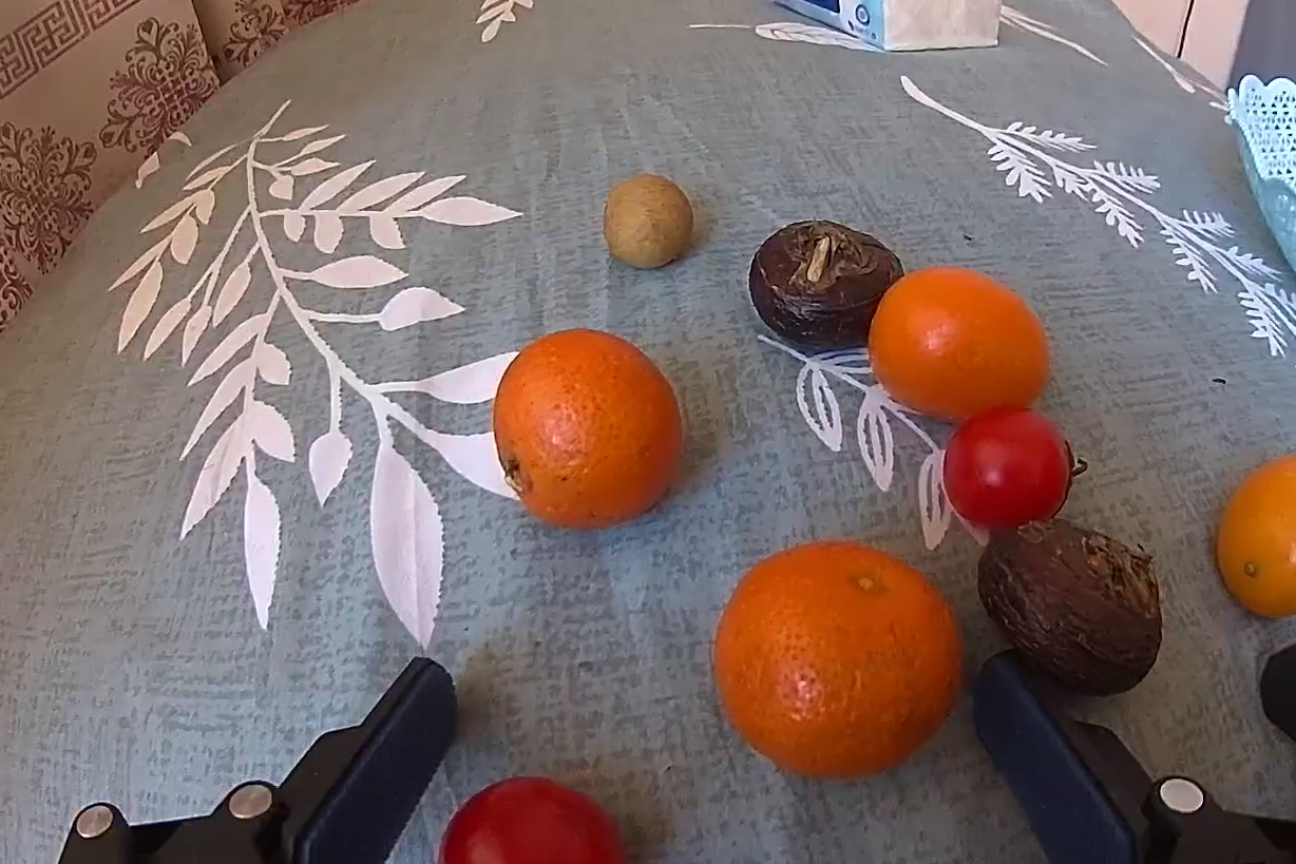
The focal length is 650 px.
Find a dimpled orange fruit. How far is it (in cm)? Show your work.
Position in the image: (584, 411)
Edges: (587, 329), (587, 526)
Apparent size = 526 − 329 = 197 px
Physical size ≈ 3.7 cm
Depth = focal length × physical size ÷ apparent size = 650 × 3.7 ÷ 197 = 12.2 cm
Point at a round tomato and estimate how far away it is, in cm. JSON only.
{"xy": [531, 859], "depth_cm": 7.6}
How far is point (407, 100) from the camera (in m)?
0.268
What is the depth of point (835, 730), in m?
0.086
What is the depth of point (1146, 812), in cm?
6.0
